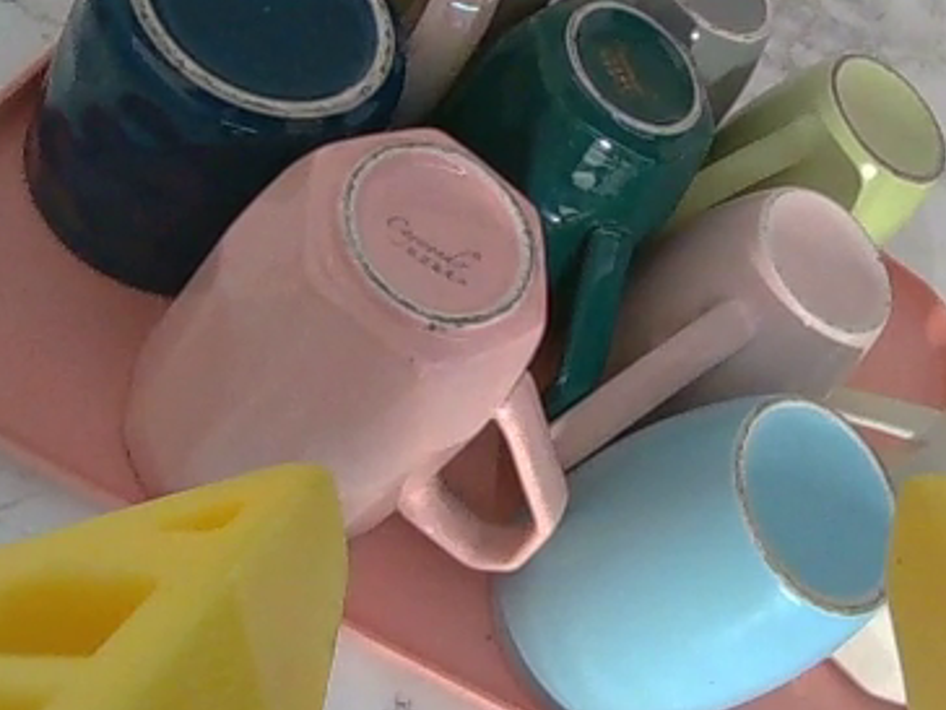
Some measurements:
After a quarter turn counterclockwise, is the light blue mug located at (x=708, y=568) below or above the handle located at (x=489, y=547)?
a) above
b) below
a
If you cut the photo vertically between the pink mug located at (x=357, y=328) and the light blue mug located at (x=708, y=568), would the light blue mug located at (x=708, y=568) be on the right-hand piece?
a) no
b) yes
b
